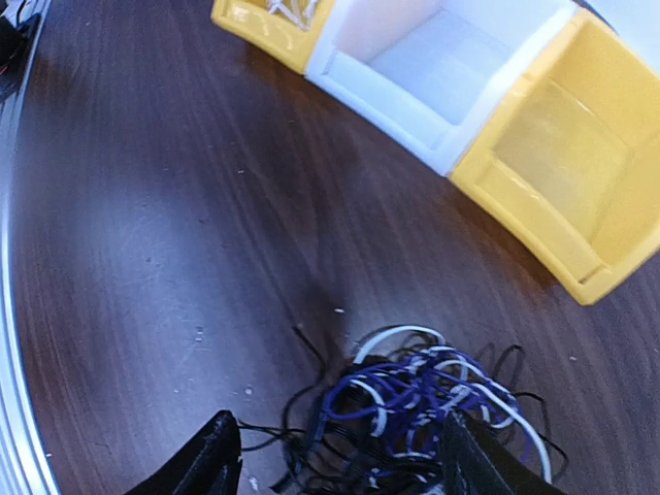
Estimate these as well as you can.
Prompt: How much distance separates the camera from point 297,226?
1. 0.471m
2. 0.223m
3. 0.106m
Response: 2

Prompt: Compute the depth of point 364,89 in camera coordinates.
1. 0.117m
2. 0.206m
Response: 2

Prompt: Tell me how far into the scene point 598,54 sits, measured from the camera.
1. 0.187m
2. 0.375m
3. 0.094m
Response: 1

Prompt: Length of the straight line joining point 512,47 and point 598,54?
1. 0.133m
2. 0.209m
3. 0.085m
Response: 3

Prompt: Is point 512,47 located more distant from the camera compared to point 452,360?
1. No
2. Yes
Response: 2

